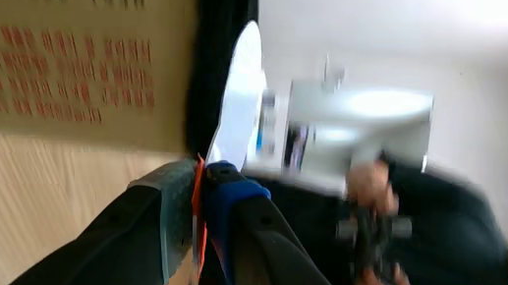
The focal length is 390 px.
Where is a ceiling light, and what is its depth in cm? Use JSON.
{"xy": [390, 103], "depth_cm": 260.7}
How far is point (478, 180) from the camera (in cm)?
237.1
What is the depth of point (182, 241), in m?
0.116
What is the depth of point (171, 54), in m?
0.122
